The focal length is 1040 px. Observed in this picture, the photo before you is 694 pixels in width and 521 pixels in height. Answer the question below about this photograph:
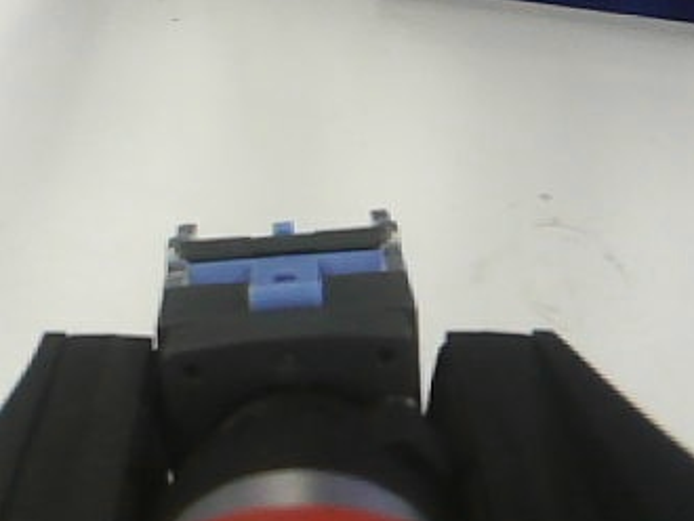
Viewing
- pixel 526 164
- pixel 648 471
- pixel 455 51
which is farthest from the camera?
pixel 455 51

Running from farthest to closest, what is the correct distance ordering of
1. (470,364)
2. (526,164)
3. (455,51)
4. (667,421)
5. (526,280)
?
1. (455,51)
2. (526,164)
3. (526,280)
4. (667,421)
5. (470,364)

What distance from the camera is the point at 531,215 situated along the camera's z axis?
1.877ft

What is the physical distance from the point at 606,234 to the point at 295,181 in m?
0.171

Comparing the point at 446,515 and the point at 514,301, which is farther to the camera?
the point at 514,301

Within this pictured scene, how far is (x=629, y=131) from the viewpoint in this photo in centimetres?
61.6

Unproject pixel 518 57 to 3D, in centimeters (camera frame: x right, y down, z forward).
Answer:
(10.8, -12.8, 65.1)

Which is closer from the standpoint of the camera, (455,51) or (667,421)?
(667,421)

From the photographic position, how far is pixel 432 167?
589 millimetres

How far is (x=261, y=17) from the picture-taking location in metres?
0.663

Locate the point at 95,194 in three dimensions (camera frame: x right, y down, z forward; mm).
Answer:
(-138, -36, 564)

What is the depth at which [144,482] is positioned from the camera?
0.325 feet

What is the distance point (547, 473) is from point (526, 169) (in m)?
0.507

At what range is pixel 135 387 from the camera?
10.5 cm

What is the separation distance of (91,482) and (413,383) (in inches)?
1.35

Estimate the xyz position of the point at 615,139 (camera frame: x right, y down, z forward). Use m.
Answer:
(0.156, -0.071, 0.611)

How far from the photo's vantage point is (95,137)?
1.934 feet

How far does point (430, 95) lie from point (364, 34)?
67mm

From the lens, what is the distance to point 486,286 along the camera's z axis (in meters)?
0.544

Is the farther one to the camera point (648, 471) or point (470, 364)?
point (470, 364)

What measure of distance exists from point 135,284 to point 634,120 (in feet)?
1.010

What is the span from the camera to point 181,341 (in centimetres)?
11.1
